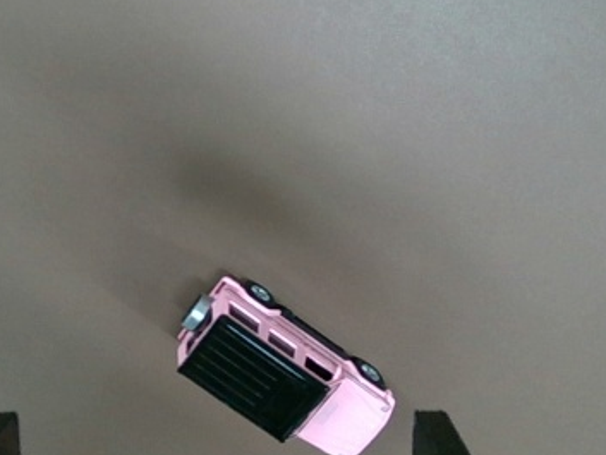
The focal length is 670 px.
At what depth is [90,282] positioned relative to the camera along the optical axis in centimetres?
39.0

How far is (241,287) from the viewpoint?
371 millimetres

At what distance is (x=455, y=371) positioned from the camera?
404mm

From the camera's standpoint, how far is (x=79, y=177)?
371 mm

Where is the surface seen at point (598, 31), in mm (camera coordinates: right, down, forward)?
(152, -101, 343)

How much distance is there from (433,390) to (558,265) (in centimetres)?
10.3

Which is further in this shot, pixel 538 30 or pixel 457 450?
pixel 538 30

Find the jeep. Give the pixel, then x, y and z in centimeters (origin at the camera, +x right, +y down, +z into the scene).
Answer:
(285, 368), at (-0.9, 7.2, 34.9)

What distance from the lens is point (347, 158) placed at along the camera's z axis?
1.201 feet

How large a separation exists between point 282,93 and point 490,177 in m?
0.12

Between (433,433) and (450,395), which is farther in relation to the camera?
(450,395)

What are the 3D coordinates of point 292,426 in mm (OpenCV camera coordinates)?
(-6, 105, 361)

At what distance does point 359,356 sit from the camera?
402mm

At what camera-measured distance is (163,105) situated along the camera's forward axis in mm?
358

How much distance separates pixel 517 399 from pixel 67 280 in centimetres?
27.4

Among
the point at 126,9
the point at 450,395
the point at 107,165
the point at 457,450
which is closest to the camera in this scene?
the point at 457,450

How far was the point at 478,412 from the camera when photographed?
0.41 meters

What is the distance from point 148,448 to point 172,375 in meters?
0.06
